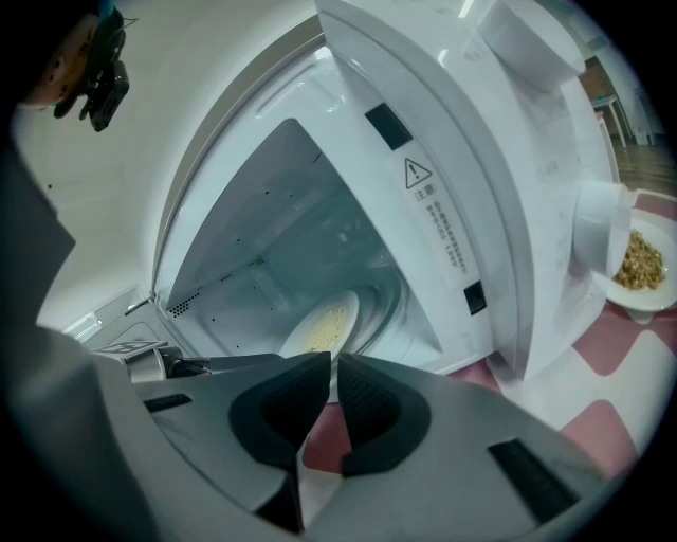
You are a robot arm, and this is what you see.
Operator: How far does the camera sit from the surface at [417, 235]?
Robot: approx. 69 mm
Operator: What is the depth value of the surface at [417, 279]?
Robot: approx. 76 mm
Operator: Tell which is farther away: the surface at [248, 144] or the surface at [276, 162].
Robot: the surface at [276, 162]
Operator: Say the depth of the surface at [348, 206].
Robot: approx. 312 mm
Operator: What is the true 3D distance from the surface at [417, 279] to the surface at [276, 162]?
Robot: approx. 112 mm
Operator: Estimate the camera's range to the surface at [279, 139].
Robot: approx. 69 mm
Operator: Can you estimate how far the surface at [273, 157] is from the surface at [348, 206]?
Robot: approx. 246 mm
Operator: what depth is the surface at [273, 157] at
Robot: approx. 82 mm
